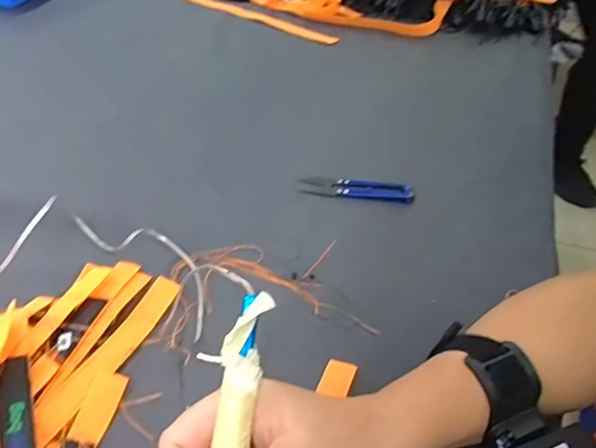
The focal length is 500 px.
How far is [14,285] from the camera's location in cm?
39.4

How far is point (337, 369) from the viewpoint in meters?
0.35

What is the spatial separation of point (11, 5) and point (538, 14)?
87.1 centimetres

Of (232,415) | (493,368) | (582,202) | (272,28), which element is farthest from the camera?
(582,202)

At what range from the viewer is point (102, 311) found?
14.42 inches

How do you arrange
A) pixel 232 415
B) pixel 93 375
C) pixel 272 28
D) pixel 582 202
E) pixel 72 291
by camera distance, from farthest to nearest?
1. pixel 582 202
2. pixel 272 28
3. pixel 72 291
4. pixel 93 375
5. pixel 232 415

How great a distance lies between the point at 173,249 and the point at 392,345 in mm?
197

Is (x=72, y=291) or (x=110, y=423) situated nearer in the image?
(x=110, y=423)

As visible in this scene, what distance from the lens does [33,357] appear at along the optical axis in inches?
12.96

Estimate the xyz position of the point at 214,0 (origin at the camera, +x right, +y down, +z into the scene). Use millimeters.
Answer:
(-143, -384, 862)

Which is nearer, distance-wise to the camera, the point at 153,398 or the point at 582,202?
the point at 153,398

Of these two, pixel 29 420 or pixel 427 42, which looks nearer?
pixel 29 420

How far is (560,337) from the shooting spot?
1.018ft

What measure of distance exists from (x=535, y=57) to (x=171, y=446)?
81.5 cm

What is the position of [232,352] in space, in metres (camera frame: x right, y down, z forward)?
(-0.031, 0.061, 0.237)

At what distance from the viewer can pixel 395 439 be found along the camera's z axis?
258mm

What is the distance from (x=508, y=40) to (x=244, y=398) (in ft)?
2.57

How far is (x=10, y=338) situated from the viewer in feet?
1.08

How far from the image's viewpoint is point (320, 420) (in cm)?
25.4

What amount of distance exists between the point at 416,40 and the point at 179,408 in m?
0.70

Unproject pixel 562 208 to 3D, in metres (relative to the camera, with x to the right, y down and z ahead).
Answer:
(0.883, -0.051, 1.674)

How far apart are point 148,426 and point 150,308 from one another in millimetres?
90

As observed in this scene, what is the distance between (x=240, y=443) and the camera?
23.3cm
